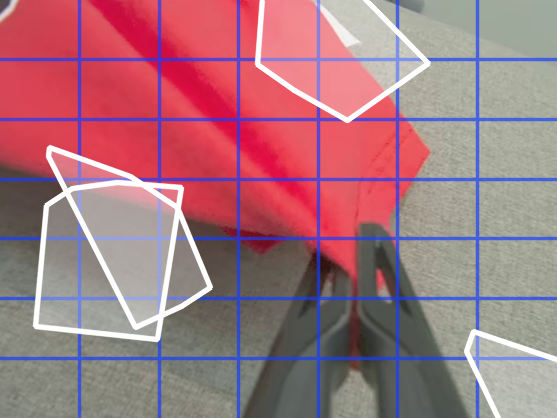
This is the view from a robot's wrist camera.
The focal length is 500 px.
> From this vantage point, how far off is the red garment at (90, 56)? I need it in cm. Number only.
14.1
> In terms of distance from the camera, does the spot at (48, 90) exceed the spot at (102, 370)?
No
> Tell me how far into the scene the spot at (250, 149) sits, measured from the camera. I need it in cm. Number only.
13.6
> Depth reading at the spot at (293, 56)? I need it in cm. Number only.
20.6
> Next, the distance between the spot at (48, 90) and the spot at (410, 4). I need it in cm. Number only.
60.7
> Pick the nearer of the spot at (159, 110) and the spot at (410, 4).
spot at (159, 110)
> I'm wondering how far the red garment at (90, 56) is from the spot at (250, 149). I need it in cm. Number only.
5.1
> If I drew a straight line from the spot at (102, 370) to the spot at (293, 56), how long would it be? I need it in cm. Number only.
13.4
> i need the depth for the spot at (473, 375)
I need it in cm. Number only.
18.0
